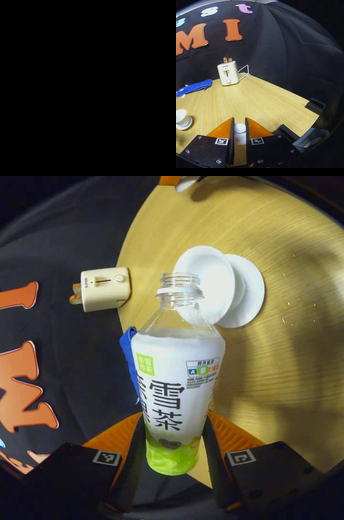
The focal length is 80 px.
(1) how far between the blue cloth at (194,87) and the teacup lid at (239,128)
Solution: Approx. 62.5 centimetres
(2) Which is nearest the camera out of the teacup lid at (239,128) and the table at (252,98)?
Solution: The teacup lid
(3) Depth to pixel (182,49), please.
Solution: Approx. 33.4 centimetres
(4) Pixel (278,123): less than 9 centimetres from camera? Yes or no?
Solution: No
